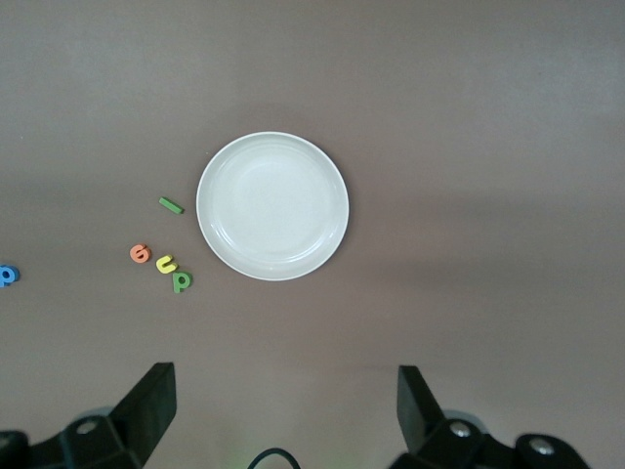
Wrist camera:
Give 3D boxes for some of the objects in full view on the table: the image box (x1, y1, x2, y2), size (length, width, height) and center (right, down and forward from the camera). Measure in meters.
- white plate: [196, 132, 349, 280], [0.194, 0.192, 0.022], [-0.052, -0.035, 0.506] m

